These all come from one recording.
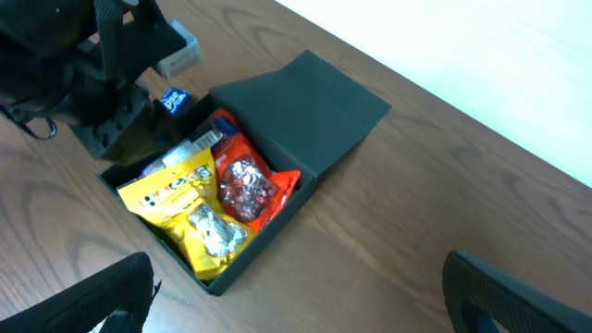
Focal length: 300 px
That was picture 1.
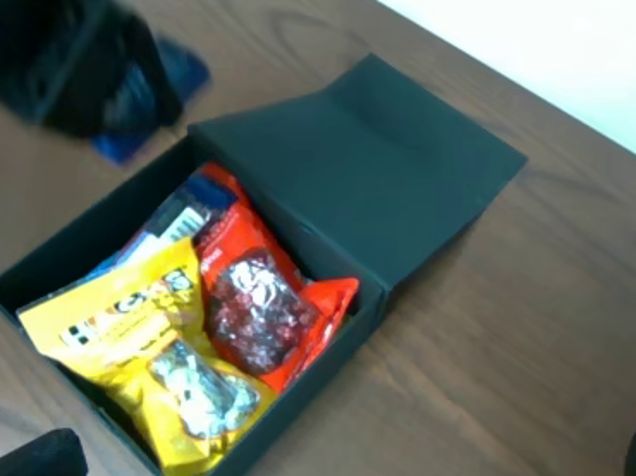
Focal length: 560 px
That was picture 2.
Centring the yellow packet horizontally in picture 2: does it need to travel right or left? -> right
